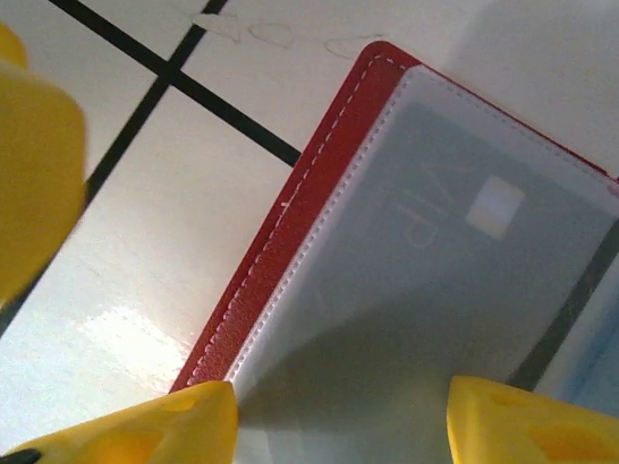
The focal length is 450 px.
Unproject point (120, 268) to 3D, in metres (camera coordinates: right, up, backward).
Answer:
(-0.044, -0.009, -0.106)

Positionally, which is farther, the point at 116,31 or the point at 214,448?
the point at 116,31

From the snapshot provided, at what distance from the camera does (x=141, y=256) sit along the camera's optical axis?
0.11 metres

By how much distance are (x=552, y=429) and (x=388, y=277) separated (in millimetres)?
39

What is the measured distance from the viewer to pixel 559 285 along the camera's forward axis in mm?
87

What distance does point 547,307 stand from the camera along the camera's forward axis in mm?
87

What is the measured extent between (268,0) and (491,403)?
0.10m

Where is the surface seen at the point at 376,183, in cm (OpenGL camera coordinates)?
(1.4, 1.0, -9.2)

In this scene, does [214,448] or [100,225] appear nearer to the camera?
[214,448]

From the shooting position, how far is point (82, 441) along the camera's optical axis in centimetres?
6.9

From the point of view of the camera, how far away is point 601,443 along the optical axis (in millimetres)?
63

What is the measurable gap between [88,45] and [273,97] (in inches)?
1.83

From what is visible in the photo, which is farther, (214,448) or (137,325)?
(137,325)

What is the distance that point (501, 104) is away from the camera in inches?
3.85

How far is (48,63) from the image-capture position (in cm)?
11.0

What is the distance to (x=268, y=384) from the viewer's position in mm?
95

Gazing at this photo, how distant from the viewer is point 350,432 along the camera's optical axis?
0.09 meters

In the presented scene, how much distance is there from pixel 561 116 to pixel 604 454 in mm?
69

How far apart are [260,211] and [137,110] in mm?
38

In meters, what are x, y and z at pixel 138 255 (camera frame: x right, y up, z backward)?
(-0.040, -0.005, -0.106)
